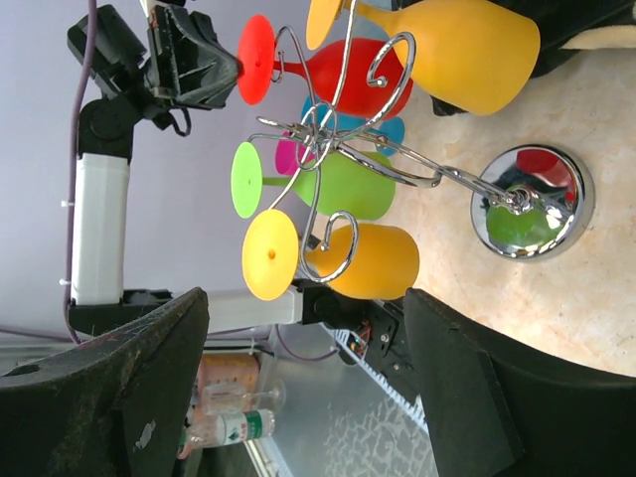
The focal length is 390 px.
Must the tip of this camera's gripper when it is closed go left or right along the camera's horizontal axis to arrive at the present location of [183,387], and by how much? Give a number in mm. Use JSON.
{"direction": "left", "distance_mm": 37}

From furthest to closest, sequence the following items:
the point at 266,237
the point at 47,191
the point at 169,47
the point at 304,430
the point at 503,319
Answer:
the point at 304,430 > the point at 47,191 > the point at 503,319 > the point at 169,47 > the point at 266,237

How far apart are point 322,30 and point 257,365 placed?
893mm

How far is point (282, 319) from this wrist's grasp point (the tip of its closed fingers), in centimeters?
47.1

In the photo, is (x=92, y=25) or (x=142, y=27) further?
(x=142, y=27)

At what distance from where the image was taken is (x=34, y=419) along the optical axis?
0.054 meters

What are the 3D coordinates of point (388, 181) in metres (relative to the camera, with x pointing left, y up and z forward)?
(-0.079, 0.068, 0.440)

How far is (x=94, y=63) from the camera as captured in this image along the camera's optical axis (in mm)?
435

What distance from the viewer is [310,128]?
0.303 meters

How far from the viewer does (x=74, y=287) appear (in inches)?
18.44

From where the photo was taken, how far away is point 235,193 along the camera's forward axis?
1.359 feet

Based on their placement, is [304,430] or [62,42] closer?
[62,42]

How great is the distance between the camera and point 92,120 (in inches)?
17.10

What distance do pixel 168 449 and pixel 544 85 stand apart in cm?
55.5

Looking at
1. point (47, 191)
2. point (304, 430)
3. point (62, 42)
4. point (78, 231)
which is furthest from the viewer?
point (304, 430)

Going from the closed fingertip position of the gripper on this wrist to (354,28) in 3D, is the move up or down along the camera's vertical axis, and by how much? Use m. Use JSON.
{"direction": "up", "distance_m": 0.162}

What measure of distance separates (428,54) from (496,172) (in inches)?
10.33

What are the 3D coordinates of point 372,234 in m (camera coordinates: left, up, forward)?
(-0.054, 0.008, 0.385)

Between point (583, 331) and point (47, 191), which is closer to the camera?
point (583, 331)

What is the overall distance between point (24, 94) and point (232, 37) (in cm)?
36.8

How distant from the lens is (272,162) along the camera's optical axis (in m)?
0.868

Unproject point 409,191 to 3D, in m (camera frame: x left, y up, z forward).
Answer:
(-0.155, 0.085, 0.656)

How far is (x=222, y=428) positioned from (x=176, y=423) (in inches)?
33.70

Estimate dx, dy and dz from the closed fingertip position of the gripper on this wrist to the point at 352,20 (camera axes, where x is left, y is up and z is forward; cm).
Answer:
(-2.6, 16.5, 10.4)

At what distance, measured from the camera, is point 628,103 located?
404 millimetres

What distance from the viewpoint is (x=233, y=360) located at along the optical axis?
0.973 meters

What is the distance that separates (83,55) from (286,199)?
543 mm
